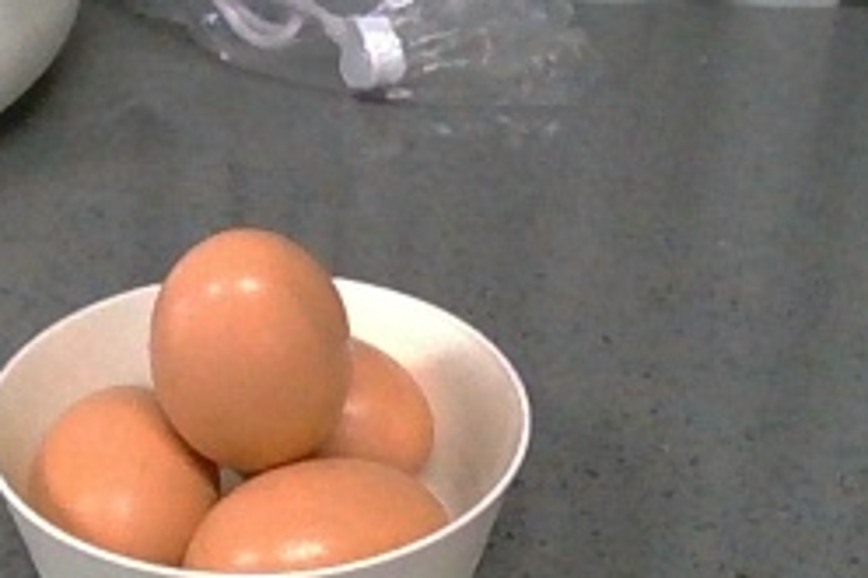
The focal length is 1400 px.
**Is the egg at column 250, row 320 slimmer than 80 millimeters? (Y/N)**
Y

**Would the egg have to shift to the right or to the left to be centred horizontally in the shot?**
Right

